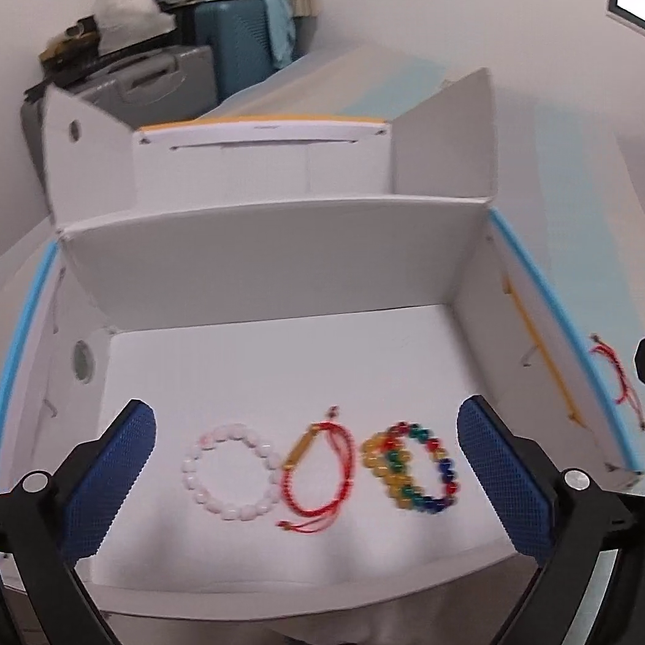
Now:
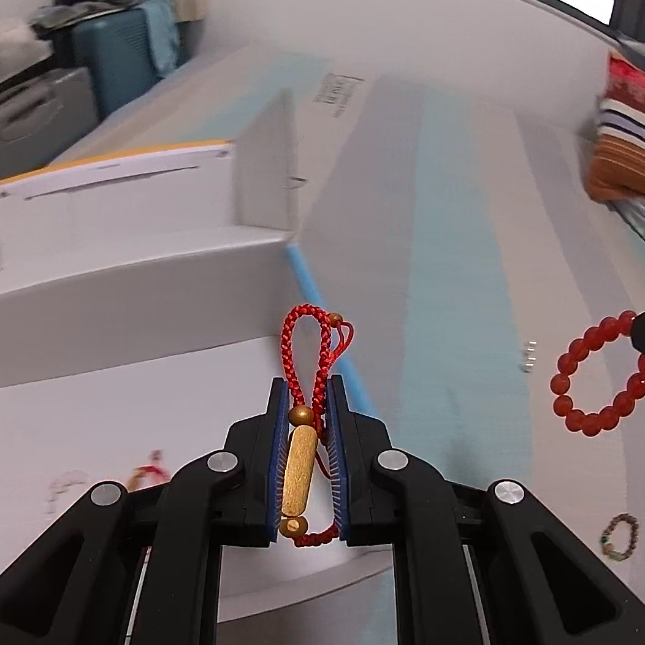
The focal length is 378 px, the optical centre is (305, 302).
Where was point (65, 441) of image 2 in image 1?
[219, 391]
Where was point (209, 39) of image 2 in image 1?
[323, 36]
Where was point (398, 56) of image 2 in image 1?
[507, 69]
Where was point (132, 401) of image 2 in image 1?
[303, 354]
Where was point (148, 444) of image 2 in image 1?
[321, 400]
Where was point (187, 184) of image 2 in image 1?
[345, 156]
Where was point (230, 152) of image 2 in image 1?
[387, 132]
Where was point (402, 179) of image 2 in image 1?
[529, 183]
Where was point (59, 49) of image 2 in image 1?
[179, 26]
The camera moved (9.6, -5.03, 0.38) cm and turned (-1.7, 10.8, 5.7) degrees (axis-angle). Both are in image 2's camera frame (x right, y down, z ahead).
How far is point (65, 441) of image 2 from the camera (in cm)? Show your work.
In image 1: (219, 391)
Lens distortion: too large to triangulate
Estimated depth ≈ 26.3 cm
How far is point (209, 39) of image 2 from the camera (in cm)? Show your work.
In image 1: (323, 36)
Lens distortion: too large to triangulate
Estimated depth ≈ 103.3 cm
